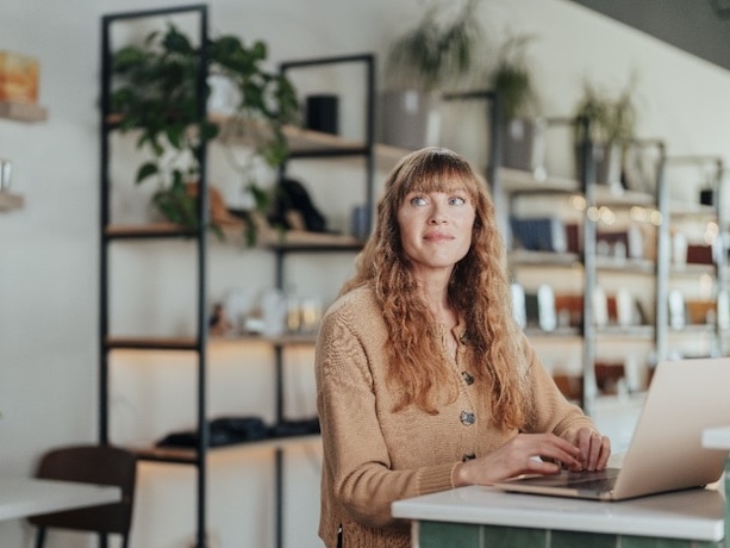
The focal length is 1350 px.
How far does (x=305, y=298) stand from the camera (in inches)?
216

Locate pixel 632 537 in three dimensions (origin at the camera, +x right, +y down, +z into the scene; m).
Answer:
(0.38, 0.37, 1.91)

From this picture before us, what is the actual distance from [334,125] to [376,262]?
313 cm

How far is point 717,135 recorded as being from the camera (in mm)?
10538

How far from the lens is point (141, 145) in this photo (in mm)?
4611

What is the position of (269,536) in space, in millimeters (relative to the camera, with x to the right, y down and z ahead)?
(-408, 1124, 5758)

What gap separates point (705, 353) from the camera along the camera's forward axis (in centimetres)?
1016

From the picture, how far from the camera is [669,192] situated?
384 inches

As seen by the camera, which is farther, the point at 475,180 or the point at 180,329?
the point at 180,329

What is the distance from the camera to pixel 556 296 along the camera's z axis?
769cm

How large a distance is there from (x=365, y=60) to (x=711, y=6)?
5.41 meters

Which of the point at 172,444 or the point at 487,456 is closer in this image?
the point at 487,456

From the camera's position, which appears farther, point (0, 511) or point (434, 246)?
point (0, 511)

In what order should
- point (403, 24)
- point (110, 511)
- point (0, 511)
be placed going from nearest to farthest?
point (0, 511)
point (110, 511)
point (403, 24)

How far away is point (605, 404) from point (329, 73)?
285cm

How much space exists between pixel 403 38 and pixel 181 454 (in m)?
2.61

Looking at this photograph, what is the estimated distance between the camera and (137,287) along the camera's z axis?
16.6 feet

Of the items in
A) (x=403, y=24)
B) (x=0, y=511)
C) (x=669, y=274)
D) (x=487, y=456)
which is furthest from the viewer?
(x=669, y=274)

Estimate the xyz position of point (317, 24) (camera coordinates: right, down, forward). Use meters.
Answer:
(-0.21, -1.11, 5.97)

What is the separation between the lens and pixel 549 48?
7921 millimetres

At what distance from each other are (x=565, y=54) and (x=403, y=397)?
6.00 metres

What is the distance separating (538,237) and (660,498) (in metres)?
5.20

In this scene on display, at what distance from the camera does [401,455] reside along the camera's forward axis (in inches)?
95.6
